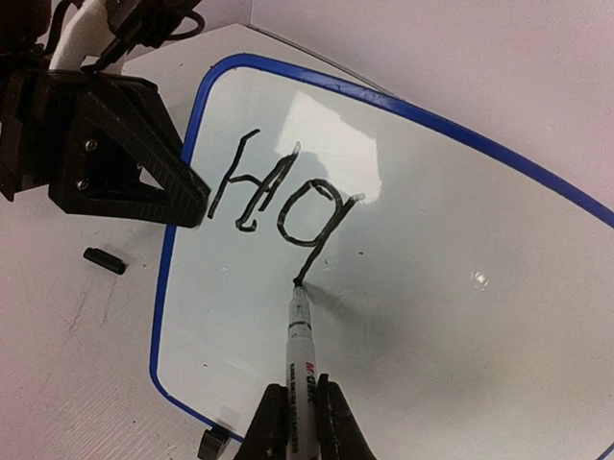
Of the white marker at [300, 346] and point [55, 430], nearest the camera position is the white marker at [300, 346].
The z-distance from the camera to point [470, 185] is 11.6 cm.
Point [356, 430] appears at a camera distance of 6.5 cm.
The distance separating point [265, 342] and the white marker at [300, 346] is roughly 5.6 cm.
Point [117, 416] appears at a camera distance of 18.9 cm.
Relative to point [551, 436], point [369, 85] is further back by 39.7 cm.
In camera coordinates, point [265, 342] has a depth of 15.8 cm.
